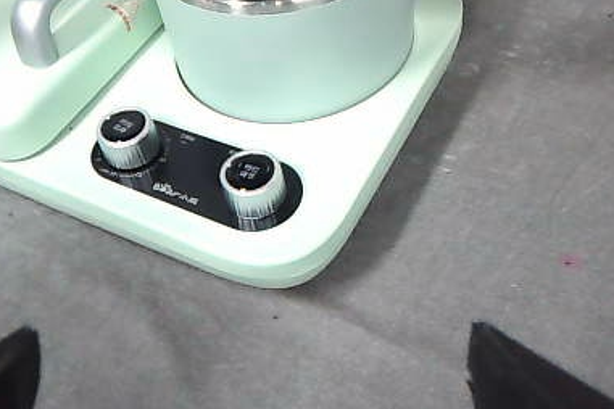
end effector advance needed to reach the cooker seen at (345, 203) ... 0.244 metres.
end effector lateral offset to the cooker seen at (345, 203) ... Right by 0.048 metres.
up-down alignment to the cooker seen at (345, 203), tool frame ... Down by 0.079 metres.
